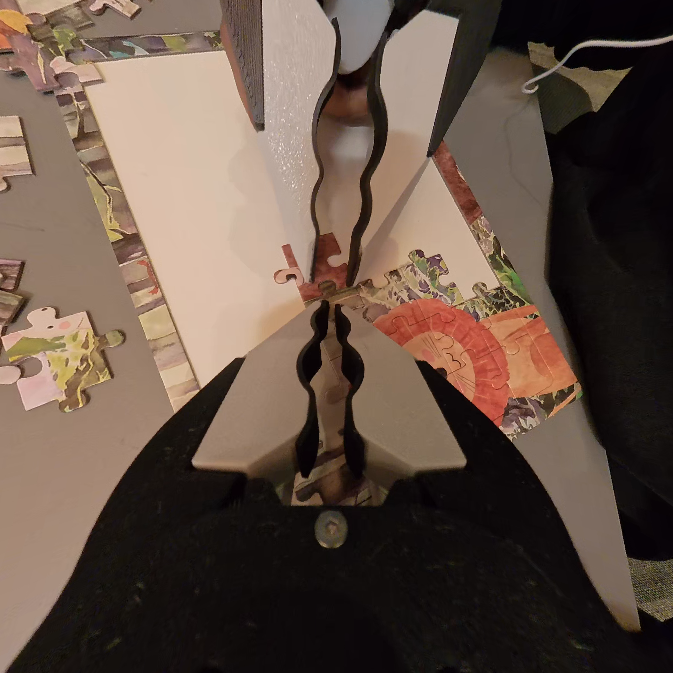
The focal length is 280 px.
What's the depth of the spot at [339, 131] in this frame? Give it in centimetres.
18.6
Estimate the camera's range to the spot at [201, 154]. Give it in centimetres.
16.1
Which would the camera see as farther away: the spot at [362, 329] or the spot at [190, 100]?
spot at [190, 100]
